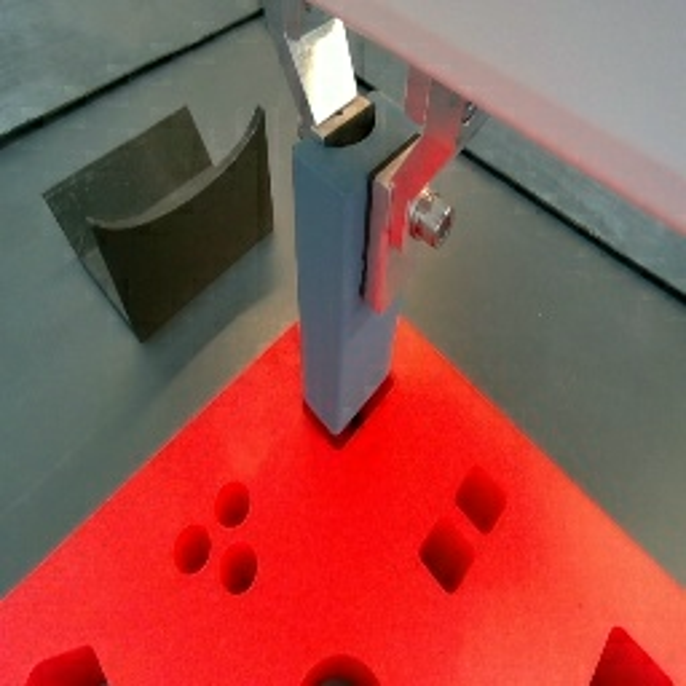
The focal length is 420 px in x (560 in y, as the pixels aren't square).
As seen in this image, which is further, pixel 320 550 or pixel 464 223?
pixel 464 223

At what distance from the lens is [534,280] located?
12.22 inches

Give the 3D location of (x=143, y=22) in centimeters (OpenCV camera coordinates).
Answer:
(-19.3, -24.5, 41.9)

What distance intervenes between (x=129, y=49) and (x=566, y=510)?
476mm

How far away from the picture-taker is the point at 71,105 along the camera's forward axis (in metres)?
0.395

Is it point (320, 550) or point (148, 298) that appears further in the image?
point (148, 298)

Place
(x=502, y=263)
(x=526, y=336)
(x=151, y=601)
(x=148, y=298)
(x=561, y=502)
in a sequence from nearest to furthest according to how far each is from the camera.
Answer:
1. (x=151, y=601)
2. (x=561, y=502)
3. (x=148, y=298)
4. (x=526, y=336)
5. (x=502, y=263)

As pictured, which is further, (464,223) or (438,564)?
(464,223)

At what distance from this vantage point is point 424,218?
11.8 centimetres

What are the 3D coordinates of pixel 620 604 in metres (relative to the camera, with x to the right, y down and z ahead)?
(0.111, 0.075, 0.162)

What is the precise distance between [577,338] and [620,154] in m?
0.259

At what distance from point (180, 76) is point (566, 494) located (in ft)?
1.452

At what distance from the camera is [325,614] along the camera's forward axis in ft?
0.516

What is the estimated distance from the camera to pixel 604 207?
1.064ft

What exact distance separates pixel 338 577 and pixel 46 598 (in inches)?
4.35

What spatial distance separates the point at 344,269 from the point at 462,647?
0.112 metres

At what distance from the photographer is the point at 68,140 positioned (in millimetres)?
375

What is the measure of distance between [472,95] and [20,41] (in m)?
0.449

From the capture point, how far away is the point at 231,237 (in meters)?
0.297

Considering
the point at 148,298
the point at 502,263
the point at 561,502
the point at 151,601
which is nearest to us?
the point at 151,601

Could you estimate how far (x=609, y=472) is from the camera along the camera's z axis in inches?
9.49

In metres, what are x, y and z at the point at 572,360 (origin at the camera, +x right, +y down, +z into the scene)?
(0.158, 0.007, 0.278)

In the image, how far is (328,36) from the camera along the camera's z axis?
0.119m
